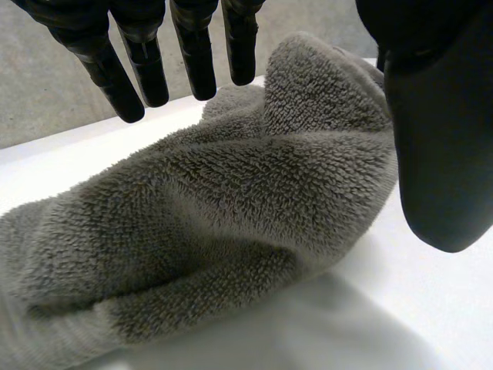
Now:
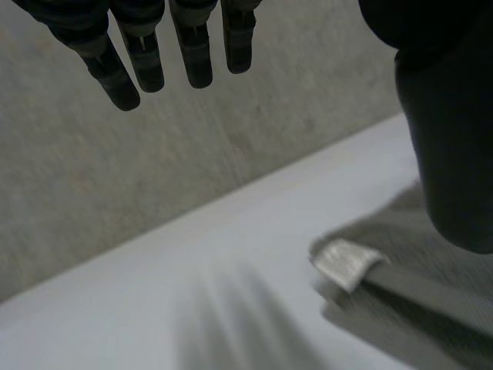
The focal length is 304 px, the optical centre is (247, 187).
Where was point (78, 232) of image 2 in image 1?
out of view
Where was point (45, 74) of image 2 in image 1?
out of view
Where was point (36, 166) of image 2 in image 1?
out of view
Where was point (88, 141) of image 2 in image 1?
out of view
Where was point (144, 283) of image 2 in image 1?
out of view
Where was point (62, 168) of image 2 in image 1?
out of view
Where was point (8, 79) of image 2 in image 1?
out of view
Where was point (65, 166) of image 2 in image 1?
out of view
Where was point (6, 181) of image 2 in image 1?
out of view
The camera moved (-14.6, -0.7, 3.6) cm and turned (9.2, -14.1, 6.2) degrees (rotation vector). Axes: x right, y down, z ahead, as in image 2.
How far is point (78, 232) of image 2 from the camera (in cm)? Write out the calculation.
Same point in image 1: out of view, so can't triangulate
Depth ≈ 60.1 cm
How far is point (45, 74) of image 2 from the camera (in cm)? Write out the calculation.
Same point in image 1: out of view, so can't triangulate
Depth ≈ 54.4 cm
